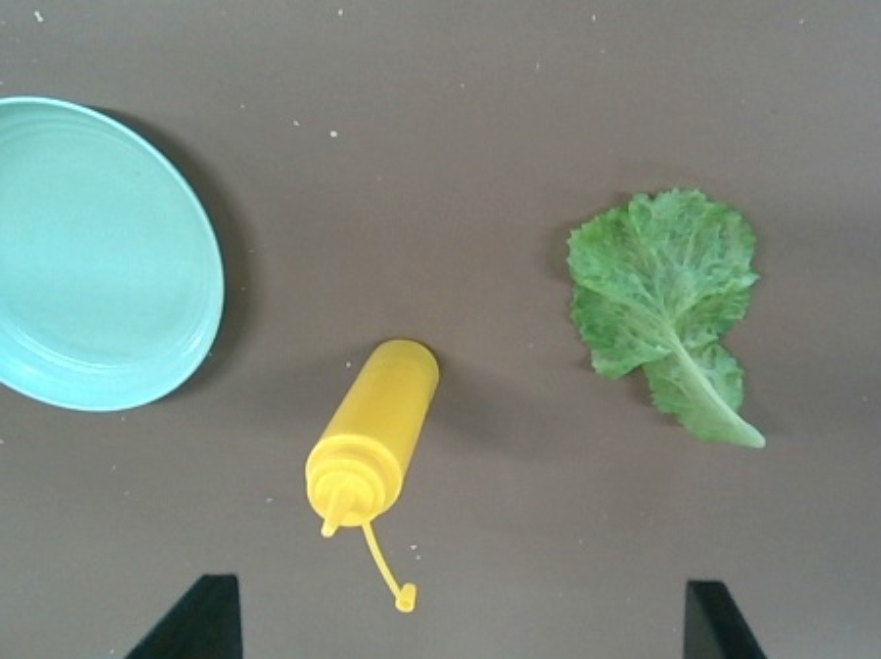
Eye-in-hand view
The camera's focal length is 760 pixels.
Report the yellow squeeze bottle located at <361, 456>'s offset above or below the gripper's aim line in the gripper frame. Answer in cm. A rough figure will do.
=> 3 cm down
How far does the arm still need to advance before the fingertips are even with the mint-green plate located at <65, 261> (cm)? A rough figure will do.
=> Approx. 33 cm
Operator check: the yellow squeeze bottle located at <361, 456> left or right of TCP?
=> Left
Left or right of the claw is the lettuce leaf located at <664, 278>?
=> Right
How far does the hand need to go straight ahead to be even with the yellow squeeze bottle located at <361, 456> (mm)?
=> Approx. 196 mm
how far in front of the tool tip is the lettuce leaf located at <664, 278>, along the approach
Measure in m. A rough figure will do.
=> Approx. 0.29 m
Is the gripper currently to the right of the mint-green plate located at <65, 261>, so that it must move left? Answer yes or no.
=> Yes
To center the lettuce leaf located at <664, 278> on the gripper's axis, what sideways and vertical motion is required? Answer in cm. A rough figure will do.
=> 10 cm right, 5 cm up
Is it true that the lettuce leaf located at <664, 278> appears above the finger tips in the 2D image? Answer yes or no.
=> Yes
